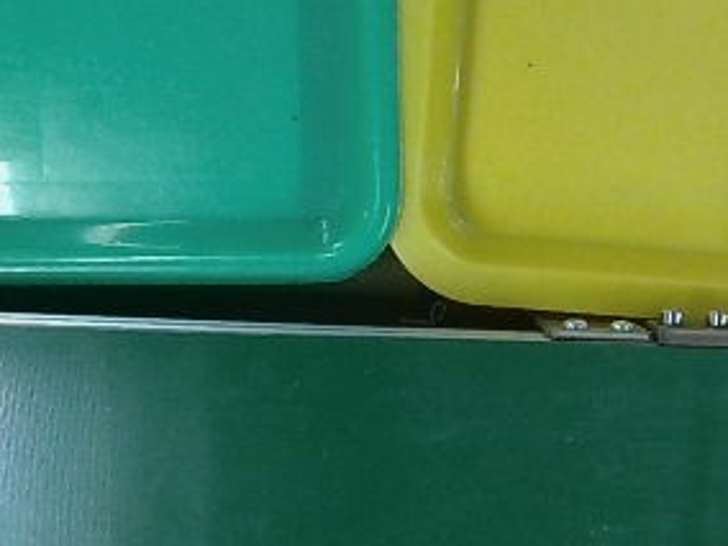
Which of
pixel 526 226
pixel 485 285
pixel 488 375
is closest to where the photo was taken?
pixel 488 375

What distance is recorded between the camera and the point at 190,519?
378mm

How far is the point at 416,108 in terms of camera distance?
40.6 cm

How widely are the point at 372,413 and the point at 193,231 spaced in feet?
0.342

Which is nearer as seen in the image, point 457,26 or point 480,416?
point 480,416

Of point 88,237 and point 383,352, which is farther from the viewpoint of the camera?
point 88,237

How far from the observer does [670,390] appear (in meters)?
0.366

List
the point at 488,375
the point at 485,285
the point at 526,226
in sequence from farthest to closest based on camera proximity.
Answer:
the point at 526,226 → the point at 485,285 → the point at 488,375

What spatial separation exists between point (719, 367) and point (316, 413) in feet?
0.417

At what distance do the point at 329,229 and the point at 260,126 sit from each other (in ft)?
0.151

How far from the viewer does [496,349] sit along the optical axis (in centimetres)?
36.9

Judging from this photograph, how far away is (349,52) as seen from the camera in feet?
1.365

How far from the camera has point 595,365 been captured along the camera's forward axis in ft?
1.204

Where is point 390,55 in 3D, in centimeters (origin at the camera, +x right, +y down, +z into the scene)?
(0.9, -7.2, 40.4)

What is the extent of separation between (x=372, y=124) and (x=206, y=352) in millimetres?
95

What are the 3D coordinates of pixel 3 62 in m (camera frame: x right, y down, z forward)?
(-0.125, -0.073, 0.439)

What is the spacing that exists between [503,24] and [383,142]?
0.067 m

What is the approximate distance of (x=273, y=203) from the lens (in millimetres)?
434

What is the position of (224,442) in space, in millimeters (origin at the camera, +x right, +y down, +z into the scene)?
(-43, 53, 376)

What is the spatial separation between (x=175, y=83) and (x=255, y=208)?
2.02 inches

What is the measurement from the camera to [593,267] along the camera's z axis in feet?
1.351

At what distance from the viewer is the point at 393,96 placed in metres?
0.404

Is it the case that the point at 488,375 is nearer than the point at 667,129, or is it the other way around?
the point at 488,375
